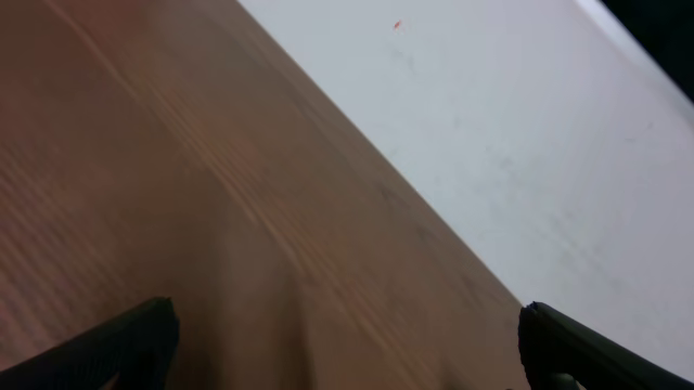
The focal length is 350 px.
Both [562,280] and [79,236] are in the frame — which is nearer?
[79,236]

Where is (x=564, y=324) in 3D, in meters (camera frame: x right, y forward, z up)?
(0.048, 0.078, -0.029)

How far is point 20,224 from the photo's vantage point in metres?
0.205

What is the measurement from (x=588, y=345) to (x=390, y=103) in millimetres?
553

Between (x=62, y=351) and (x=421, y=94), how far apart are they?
1.854 feet

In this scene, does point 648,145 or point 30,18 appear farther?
point 648,145

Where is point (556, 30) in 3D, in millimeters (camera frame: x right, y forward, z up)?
(282, 474, 225)

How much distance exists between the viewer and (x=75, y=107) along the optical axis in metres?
0.278

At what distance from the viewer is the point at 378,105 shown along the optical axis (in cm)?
59.9

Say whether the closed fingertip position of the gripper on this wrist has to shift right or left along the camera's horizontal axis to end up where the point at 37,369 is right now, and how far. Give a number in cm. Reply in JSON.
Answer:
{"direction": "left", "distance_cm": 5.2}

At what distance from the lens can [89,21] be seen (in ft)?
1.142

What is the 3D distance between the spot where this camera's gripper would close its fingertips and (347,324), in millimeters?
250

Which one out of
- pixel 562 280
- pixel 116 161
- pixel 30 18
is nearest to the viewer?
pixel 116 161

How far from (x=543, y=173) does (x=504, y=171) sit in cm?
5.7

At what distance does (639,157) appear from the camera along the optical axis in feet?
1.628

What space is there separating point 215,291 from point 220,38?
0.396 metres

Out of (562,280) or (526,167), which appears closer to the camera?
(526,167)

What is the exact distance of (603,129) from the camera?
1.634 ft

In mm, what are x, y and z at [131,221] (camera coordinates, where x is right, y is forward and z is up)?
(-157, 252, -18)

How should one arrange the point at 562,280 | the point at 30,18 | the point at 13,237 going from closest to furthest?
the point at 13,237
the point at 30,18
the point at 562,280

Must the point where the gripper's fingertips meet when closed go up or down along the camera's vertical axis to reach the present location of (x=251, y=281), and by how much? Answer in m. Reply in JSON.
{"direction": "down", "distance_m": 0.036}

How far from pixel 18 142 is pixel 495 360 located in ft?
1.758

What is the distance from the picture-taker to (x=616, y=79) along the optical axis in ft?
1.548

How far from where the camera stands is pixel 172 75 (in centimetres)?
38.4

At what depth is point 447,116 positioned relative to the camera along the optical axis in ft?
1.856

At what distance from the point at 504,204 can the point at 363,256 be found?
0.302 metres

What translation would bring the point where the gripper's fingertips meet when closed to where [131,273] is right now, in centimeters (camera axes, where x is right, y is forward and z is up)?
(-14.3, 13.5, -1.7)
